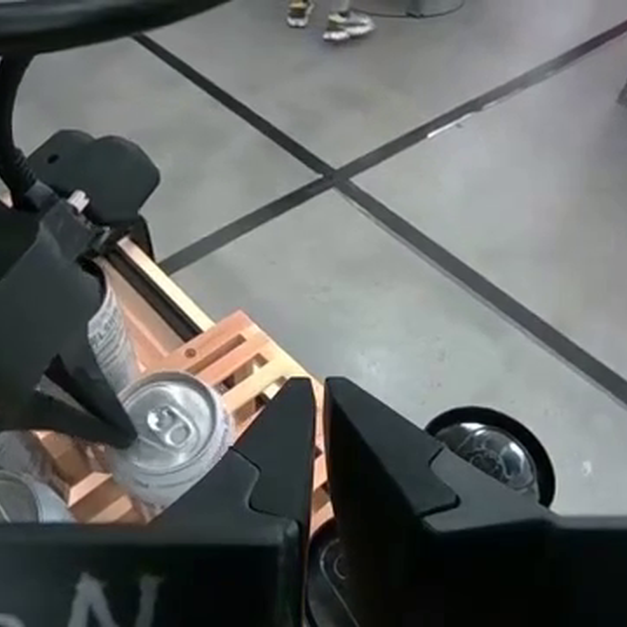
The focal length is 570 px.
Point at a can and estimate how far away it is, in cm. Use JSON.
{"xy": [175, 408], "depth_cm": 27.8}
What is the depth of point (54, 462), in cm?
35.8
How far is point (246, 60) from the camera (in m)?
2.71
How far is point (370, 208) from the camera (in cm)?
204.8
